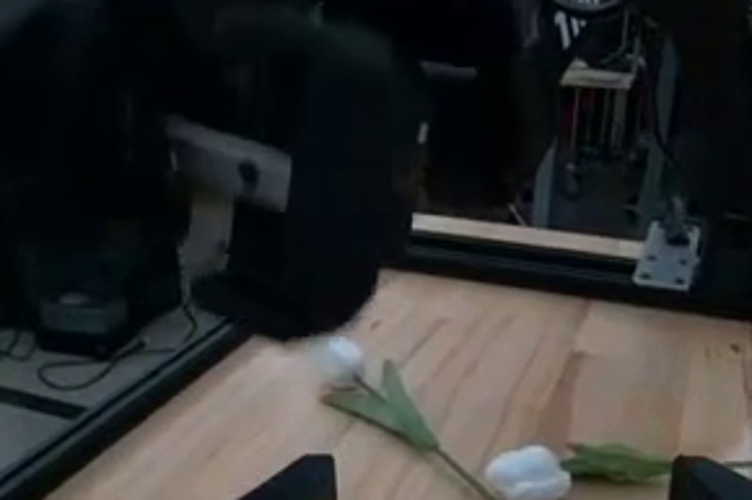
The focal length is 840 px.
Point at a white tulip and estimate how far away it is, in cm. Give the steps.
Position in the image: (527, 477)
Opposite edges: (486, 475), (569, 475)
Span in pixels = 569 - 486 = 83 px
Real span ≈ 4.9 cm
Depth = focal length * real span / span in pixels = 840 * 4.9 / 83 = 49.6 cm
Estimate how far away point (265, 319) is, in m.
0.181
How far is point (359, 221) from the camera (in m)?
0.175
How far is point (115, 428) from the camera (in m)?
0.544
